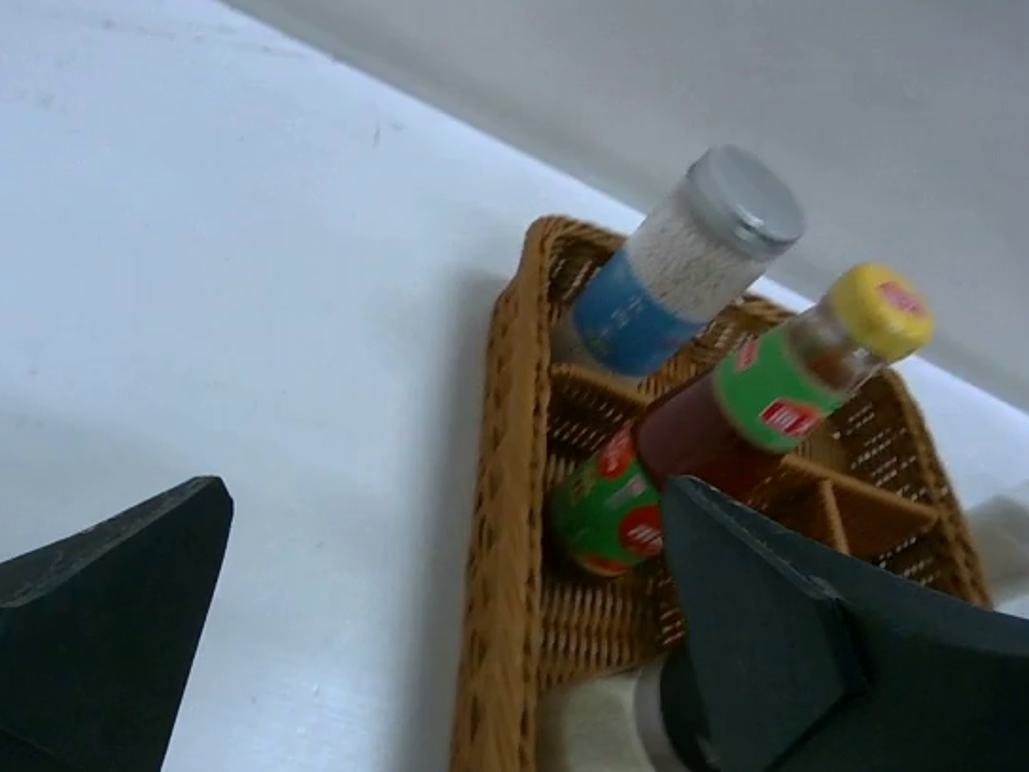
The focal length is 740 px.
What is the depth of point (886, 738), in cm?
6.9
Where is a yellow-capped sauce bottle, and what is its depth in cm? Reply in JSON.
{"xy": [725, 428], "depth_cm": 26.9}
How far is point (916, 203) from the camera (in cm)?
58.9
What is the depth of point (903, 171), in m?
0.570
